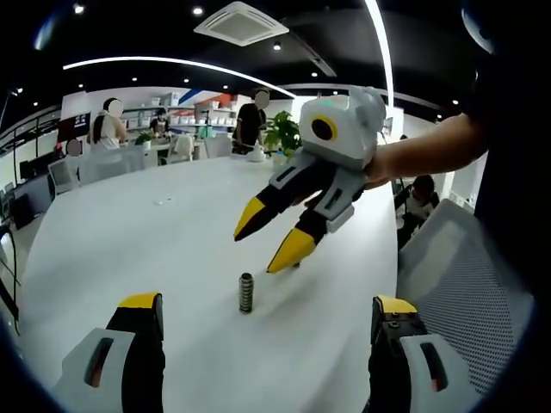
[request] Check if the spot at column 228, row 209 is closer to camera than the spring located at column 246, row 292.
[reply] No.
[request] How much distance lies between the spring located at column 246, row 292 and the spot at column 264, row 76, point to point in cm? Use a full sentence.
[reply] The Euclidean distance from the spring located at column 246, row 292 to the spot at column 264, row 76 measures 596.0 cm.
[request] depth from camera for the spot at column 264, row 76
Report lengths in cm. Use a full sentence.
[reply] In camera coordinates, the spot at column 264, row 76 has a depth of 437.2 cm.
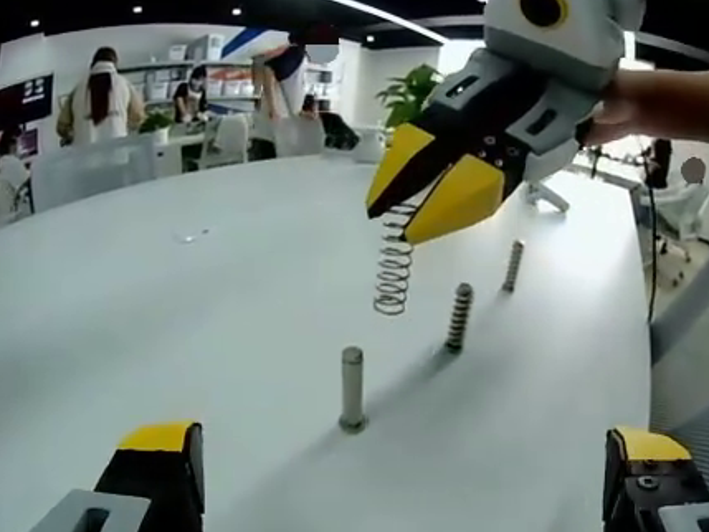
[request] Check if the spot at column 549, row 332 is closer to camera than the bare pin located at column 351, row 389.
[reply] No.
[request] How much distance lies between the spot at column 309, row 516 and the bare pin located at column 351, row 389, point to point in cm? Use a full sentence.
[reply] The Euclidean distance from the spot at column 309, row 516 to the bare pin located at column 351, row 389 measures 7.5 cm.
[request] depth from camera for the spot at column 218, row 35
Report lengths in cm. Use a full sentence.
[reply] In camera coordinates, the spot at column 218, row 35 has a depth of 401.9 cm.
